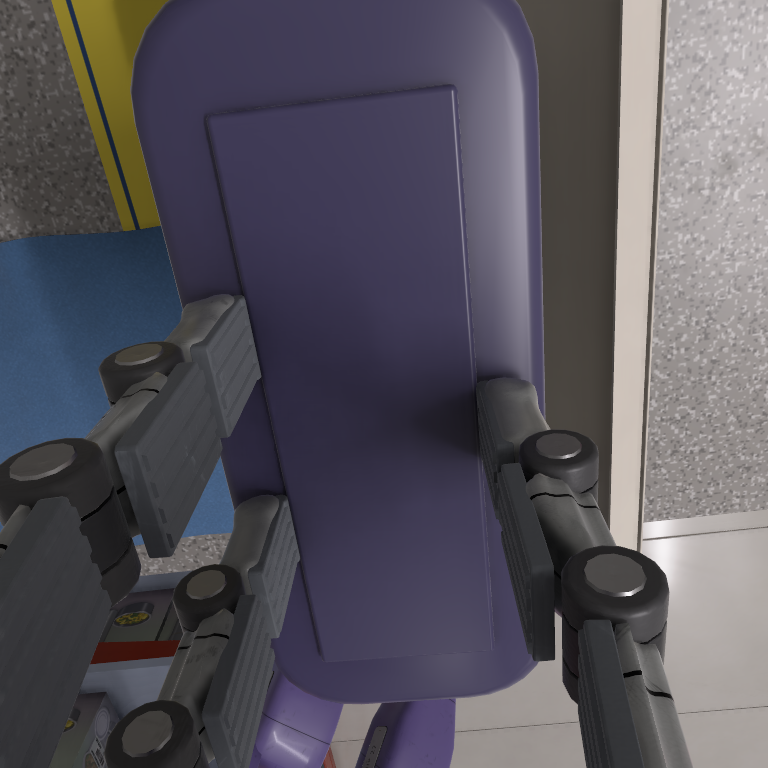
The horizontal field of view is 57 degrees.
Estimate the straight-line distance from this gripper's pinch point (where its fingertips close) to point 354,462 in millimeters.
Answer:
20

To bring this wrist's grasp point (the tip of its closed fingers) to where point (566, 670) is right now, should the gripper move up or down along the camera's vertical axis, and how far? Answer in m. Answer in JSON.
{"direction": "down", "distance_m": 0.024}

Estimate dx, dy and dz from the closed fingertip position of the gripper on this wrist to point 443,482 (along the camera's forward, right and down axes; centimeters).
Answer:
(2.2, 1.7, 0.5)

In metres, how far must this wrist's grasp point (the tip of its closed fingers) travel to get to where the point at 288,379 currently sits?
0.03

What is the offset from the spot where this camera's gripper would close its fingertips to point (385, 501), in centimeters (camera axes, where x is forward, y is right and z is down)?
(2.5, 0.3, 1.0)

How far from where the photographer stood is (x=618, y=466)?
0.25 meters

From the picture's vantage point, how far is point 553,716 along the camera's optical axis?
1.92 m

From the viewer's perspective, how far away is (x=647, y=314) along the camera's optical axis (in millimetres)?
235

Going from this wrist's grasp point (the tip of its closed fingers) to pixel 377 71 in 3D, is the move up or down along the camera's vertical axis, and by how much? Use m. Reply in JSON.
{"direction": "up", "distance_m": 0.080}

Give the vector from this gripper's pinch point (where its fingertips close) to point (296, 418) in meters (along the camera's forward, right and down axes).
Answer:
(0.015, -0.018, -0.011)

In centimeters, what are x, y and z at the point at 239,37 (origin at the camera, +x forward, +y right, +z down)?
(13.5, -2.8, -6.7)

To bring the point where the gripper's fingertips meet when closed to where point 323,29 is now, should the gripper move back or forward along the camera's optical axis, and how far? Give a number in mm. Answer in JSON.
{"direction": "back", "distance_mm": 19}

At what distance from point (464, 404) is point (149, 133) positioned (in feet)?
0.29

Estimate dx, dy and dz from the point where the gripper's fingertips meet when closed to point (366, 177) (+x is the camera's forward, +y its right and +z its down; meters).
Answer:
(-0.010, -0.001, -0.061)

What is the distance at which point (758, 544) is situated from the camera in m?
1.65

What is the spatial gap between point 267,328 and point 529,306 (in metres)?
0.06

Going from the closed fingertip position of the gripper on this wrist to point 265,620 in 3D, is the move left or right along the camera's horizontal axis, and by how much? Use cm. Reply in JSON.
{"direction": "left", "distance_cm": 2.3}

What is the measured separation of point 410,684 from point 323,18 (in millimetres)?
178

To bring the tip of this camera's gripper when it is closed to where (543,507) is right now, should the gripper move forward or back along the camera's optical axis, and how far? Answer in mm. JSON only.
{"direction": "back", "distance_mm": 35}

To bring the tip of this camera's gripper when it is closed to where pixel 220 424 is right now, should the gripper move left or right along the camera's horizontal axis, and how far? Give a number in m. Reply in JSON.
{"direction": "left", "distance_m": 0.030}
